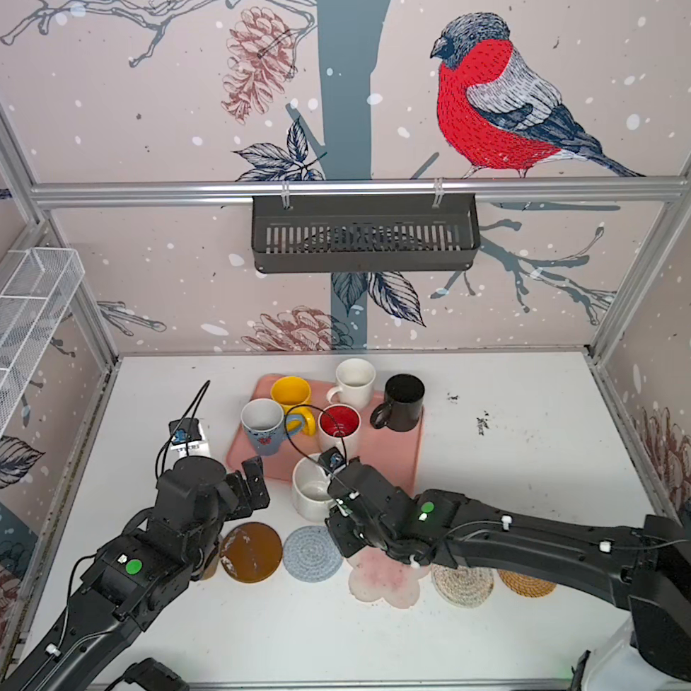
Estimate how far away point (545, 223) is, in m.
1.03
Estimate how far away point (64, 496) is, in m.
1.05
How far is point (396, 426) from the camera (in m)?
1.09
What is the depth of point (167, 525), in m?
0.54
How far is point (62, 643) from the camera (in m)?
0.46
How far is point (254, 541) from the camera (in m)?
0.93
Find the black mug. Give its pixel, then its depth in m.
(401, 408), 1.043 m
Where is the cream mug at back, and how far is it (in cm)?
(355, 377), 109.7 cm
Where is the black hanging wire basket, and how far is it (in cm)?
(291, 235), 96.3 cm
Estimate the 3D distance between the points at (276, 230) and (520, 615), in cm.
80.3
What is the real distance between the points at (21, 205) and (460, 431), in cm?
95.5
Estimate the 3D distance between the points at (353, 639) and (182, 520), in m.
0.45
